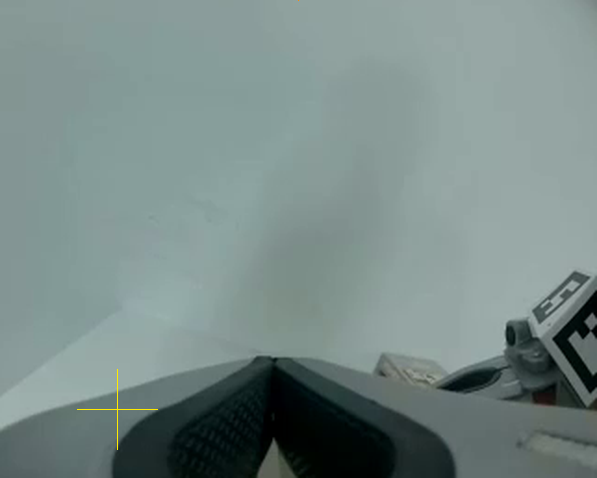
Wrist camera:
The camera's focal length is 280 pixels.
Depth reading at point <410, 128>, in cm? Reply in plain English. The depth is 61.4 centimetres.
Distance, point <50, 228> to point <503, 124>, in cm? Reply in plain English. Approximately 119.6 centimetres.
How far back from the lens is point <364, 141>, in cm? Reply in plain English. Depth: 60.4 centimetres.
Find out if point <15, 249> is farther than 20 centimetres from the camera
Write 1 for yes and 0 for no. 1
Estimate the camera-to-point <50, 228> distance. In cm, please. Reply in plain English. It's roughly 52.5 centimetres from the lens.
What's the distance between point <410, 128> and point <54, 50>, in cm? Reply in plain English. Straight line: 91.3 centimetres.
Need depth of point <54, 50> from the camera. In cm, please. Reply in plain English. Looks like 46.3 centimetres.
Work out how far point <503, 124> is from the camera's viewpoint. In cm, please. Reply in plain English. Close to 64.7 centimetres.
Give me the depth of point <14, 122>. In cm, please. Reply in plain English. I'd say 46.9 centimetres.
